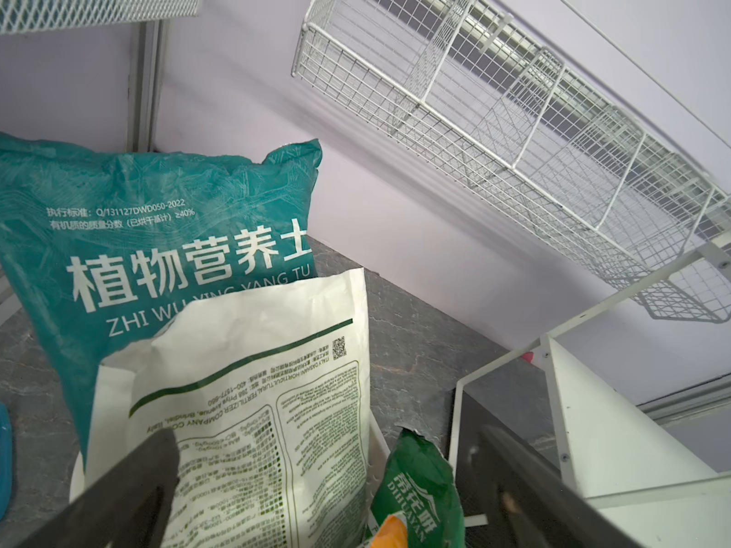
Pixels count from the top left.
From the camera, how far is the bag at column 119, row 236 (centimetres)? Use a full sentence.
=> Along the camera's viewing axis, the bag at column 119, row 236 is 18.4 centimetres out.
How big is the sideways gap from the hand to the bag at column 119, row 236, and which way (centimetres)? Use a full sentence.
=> For the fingers to line up with the bag at column 119, row 236, the hand should shift 12.1 centimetres to the left.
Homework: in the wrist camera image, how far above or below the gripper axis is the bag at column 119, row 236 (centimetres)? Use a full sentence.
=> In the gripper's frame, the bag at column 119, row 236 sits relative to its pointing line, up or down, at 2.2 centimetres up.
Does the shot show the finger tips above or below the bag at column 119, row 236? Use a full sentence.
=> The finger tips appear below the bag at column 119, row 236 in the shot.
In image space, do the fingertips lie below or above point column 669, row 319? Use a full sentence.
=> The fingertips appear below point column 669, row 319 in the picture.
